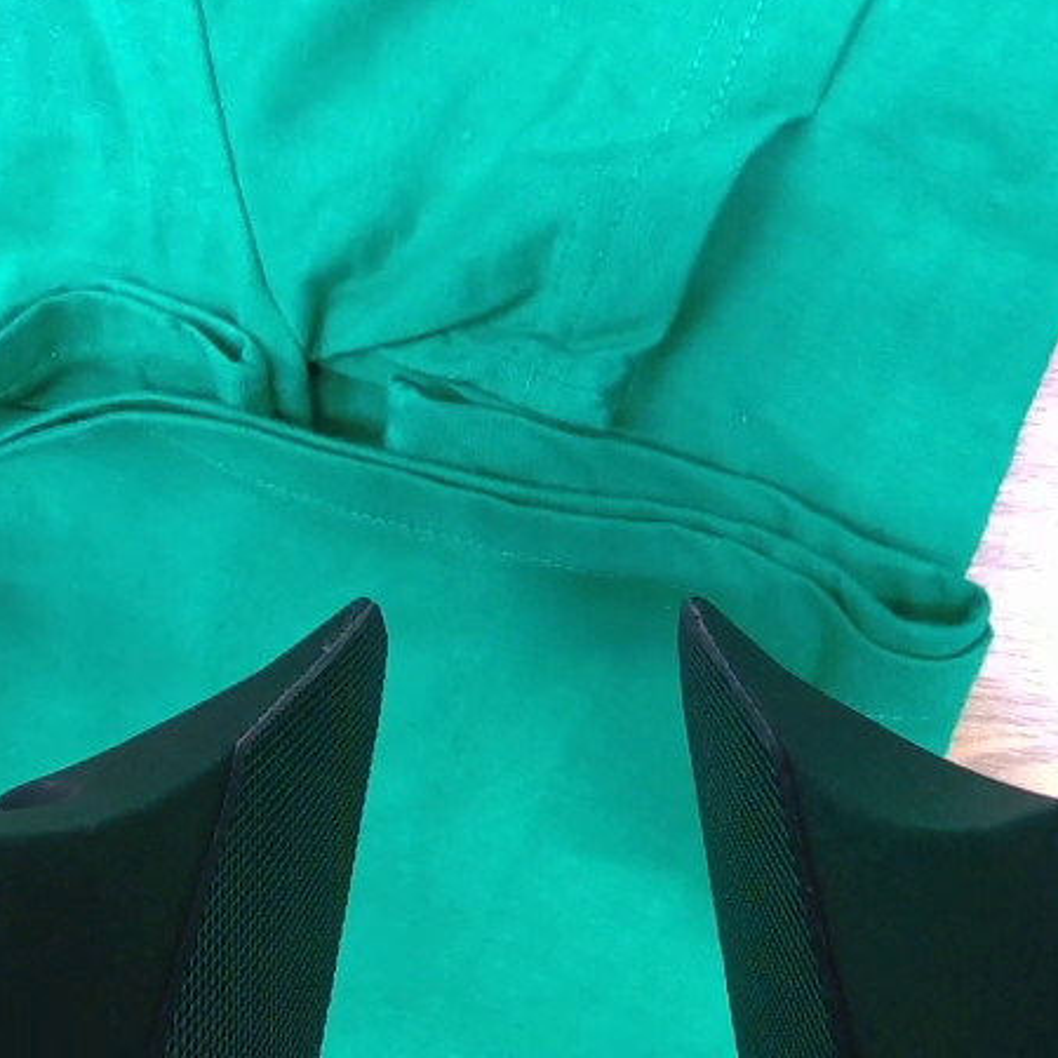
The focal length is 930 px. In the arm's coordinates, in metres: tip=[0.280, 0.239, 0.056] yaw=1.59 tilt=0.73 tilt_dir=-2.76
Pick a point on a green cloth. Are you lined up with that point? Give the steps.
Green cloth: pixel (527, 288)
Where the gripper would land, going straight down: (581, 570)
Offset right in the picture: about -0.008 m
Offset up in the picture: about 0.053 m
Picture right, in the arm's axes = (cos(yaw), sin(yaw)) = (cos(1.59), sin(1.59)) = (-0.019, 1.000)
Picture up, in the arm's axes = (-sin(yaw), cos(yaw)) = (-1.000, -0.019)
Move = offset right * picture right + offset up * picture up = -0.008 * (-0.019, 1.000) + 0.053 * (-1.000, -0.019) = (-0.053, -0.009) m
Goal = tip + move = (0.280, 0.239) + (-0.053, -0.009) = (0.227, 0.230) m
Distance to move = sqrt((-0.053)^2 + (-0.009)^2) = 0.054 m
Lined up (within 0.02 m)? 0.054 >= 0.02, so no
